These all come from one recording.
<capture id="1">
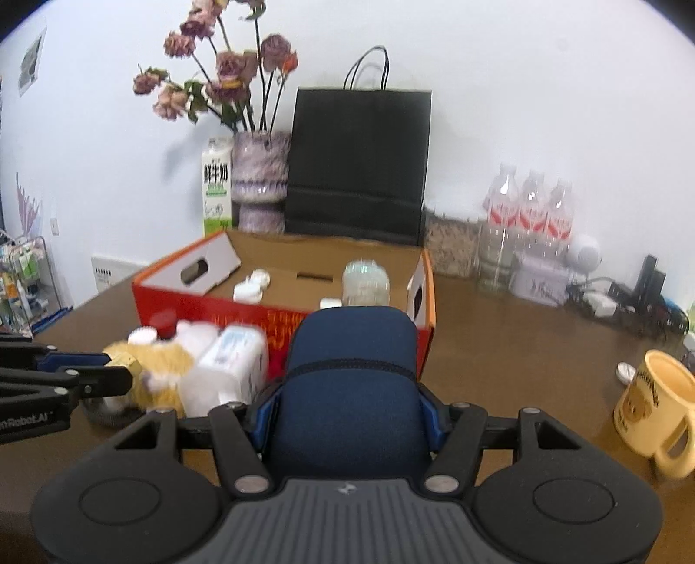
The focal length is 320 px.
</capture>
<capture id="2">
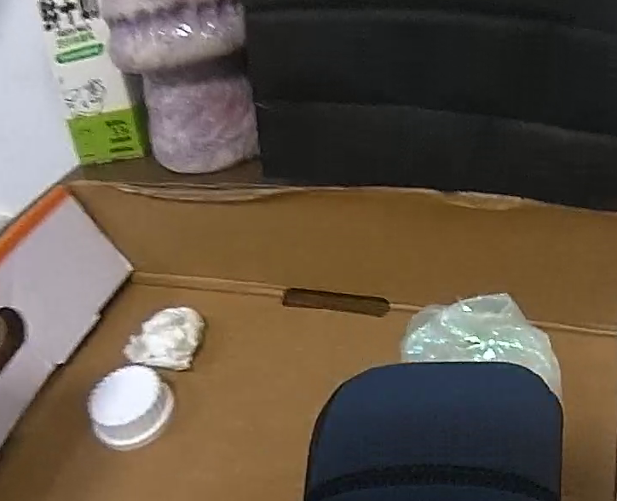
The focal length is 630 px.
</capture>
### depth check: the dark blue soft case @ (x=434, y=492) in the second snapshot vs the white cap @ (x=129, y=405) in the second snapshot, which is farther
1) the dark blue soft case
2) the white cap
2) the white cap

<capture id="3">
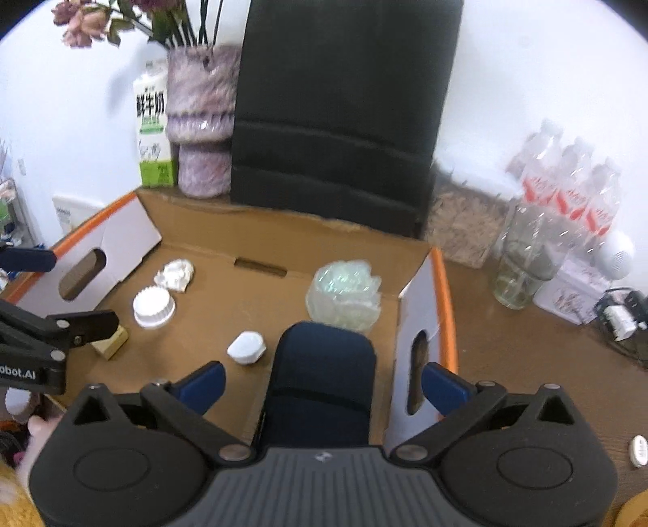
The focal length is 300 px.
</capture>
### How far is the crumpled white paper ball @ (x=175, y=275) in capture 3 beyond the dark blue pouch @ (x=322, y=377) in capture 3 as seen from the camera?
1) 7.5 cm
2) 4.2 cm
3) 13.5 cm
1) 7.5 cm

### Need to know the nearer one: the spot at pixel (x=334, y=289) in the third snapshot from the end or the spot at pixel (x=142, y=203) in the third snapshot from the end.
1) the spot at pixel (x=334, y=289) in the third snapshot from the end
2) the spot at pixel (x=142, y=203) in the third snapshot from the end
1) the spot at pixel (x=334, y=289) in the third snapshot from the end

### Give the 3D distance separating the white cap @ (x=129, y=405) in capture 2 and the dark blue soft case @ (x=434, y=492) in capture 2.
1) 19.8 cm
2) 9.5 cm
1) 19.8 cm

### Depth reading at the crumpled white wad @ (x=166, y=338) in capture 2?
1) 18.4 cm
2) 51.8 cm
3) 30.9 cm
3) 30.9 cm

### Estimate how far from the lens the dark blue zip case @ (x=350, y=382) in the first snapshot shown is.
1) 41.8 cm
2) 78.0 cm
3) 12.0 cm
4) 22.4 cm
3) 12.0 cm

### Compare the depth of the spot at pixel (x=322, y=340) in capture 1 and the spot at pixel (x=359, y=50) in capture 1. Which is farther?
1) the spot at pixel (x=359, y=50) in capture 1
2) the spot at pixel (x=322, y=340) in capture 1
1) the spot at pixel (x=359, y=50) in capture 1

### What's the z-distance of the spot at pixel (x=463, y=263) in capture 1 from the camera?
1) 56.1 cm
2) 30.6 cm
1) 56.1 cm

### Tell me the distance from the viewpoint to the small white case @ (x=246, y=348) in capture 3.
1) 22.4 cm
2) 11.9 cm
1) 22.4 cm

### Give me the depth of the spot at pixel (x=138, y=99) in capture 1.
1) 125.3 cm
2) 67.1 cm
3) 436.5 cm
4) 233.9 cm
2) 67.1 cm

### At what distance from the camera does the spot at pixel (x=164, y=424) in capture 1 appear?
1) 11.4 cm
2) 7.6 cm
2) 7.6 cm

